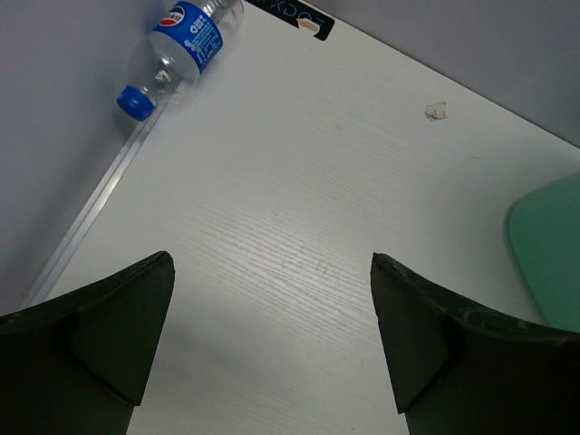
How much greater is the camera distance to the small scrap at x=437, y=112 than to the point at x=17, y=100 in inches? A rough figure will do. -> 7
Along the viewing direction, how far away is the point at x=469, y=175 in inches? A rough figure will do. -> 16
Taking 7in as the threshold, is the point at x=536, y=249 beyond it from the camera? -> yes
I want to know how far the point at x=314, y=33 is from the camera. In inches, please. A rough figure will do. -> 16
